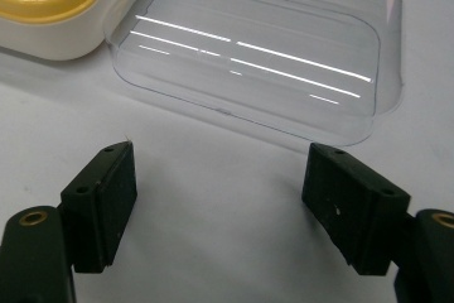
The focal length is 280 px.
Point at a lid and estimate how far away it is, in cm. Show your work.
Location: (286, 65)
Edge pixels: (117, 72), (399, 72)
Span in the image = 399 − 117 = 282 px
Physical span ≈ 14.2 cm
Distance = focal length × physical span ÷ span in the image = 280 × 14.2 ÷ 282 = 14.1 cm
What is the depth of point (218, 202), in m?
0.104
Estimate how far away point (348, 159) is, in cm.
7.8
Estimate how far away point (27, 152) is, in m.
0.114
